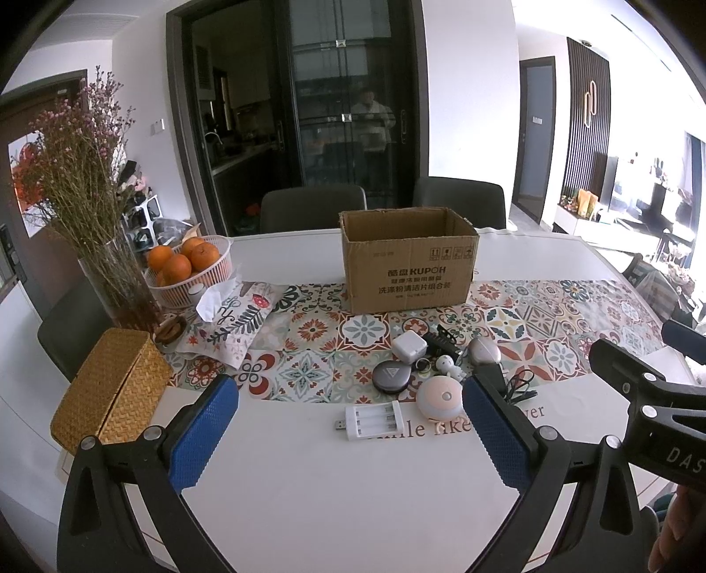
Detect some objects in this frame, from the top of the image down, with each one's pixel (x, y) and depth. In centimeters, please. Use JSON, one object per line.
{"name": "black chair", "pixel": [482, 203], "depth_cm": 90.4}
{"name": "black chair", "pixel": [320, 206], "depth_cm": 85.3}
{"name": "orange fruit", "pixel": [188, 246], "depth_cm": 56.6}
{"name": "orange fruit", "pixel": [204, 254], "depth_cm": 54.6}
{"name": "orange fruit", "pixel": [158, 256], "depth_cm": 57.3}
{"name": "cardboard box", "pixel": [416, 258], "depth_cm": 43.7}
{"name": "orange fruit", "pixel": [178, 269], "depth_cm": 50.8}
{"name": "white plastic basket", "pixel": [175, 296], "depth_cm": 53.1}
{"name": "floral tissue pack", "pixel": [230, 315], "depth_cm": 43.7}
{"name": "round pink device", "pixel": [439, 398], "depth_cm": 32.7}
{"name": "white battery charger", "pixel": [361, 422], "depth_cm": 33.9}

